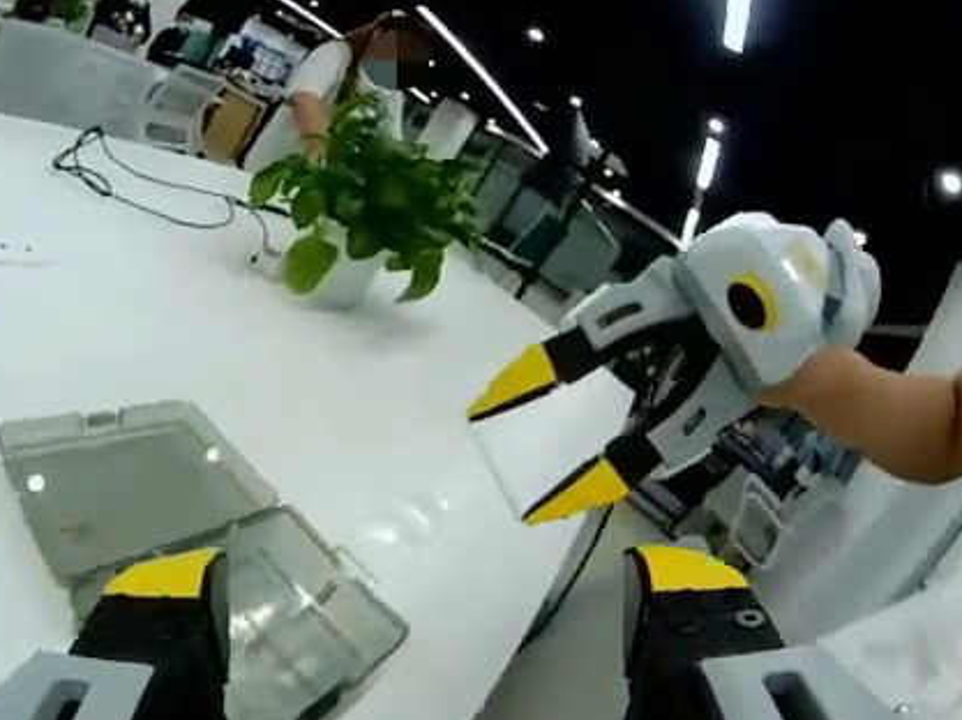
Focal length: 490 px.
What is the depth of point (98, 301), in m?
0.41
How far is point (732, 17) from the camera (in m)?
1.69
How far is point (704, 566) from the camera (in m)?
0.08
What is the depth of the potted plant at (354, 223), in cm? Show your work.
True size ~ 28.1 cm
Edges: (284, 281), (434, 159)
Size in pixels = sqrt((434 - 284)**2 + (281 - 159)**2) = 193 px
Depth = focal length * true size / size in pixels = 490 * 28.1 / 193 = 71.3 cm
